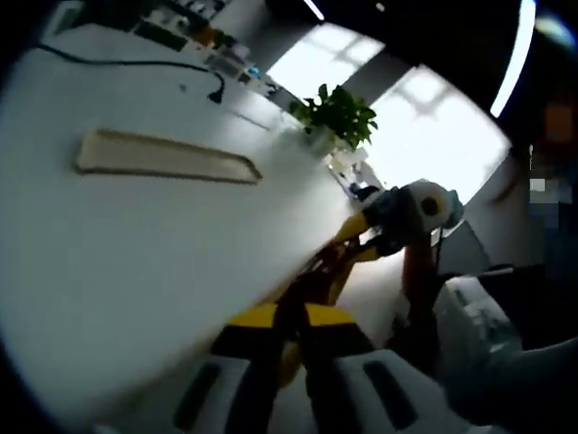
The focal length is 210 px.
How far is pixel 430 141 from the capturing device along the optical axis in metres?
1.99

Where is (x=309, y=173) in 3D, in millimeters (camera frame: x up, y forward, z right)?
(121, 559, 57)

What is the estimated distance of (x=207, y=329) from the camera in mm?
111

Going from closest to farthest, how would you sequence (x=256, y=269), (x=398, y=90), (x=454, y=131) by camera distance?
(x=256, y=269) → (x=454, y=131) → (x=398, y=90)

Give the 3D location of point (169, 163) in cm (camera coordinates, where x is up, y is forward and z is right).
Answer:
(5.6, 18.5, -12.6)

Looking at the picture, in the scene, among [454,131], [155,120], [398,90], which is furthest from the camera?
[398,90]

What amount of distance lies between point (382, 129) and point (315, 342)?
2886 millimetres

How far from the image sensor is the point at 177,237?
0.467 feet

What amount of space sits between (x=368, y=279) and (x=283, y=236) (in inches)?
8.07

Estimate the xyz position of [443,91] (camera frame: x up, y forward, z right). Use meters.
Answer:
(1.735, 1.810, 2.124)

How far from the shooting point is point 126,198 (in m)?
0.12

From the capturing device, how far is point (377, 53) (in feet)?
7.61

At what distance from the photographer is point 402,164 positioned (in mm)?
2224

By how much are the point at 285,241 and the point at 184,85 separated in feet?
1.45

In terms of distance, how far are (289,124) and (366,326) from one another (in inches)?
38.25

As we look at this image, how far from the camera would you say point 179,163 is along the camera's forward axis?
0.20 meters

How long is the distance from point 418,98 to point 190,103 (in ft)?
9.72

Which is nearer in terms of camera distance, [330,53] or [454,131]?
[454,131]

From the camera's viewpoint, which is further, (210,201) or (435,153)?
(435,153)

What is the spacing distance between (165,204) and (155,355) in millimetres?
120

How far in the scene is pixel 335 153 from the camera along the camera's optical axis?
3.081ft

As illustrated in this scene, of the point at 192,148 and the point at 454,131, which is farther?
the point at 454,131

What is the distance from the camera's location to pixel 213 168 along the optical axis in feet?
0.79
